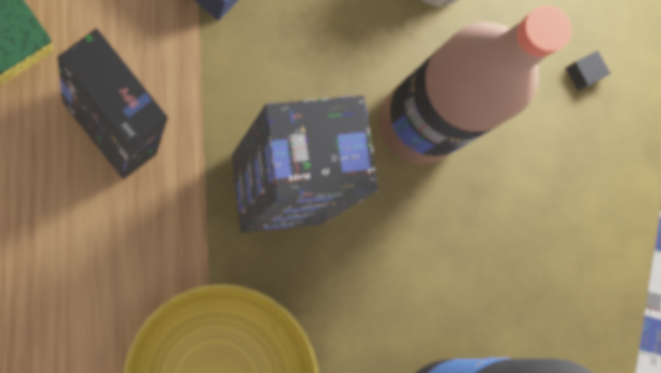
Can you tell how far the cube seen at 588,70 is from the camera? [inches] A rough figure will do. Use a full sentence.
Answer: The distance from the camera to the cube seen at 588,70 is 42 in.
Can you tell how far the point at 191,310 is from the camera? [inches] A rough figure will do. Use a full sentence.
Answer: The distance from the camera to the point at 191,310 is 38 in.
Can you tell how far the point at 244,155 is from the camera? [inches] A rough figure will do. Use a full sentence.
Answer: The distance from the camera to the point at 244,155 is 37 in.
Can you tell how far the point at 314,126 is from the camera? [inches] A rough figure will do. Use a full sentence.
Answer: The distance from the camera to the point at 314,126 is 32 in.
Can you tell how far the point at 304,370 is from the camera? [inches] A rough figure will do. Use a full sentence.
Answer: The distance from the camera to the point at 304,370 is 38 in.
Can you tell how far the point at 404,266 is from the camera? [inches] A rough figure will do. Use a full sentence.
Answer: The distance from the camera to the point at 404,266 is 40 in.
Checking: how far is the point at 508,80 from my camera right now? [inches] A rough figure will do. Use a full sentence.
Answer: The camera depth at the point at 508,80 is 32 in.
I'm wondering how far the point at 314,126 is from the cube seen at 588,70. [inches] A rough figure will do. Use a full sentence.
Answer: Taking depth into account, the cube seen at 588,70 and the point at 314,126 are 14 in apart.
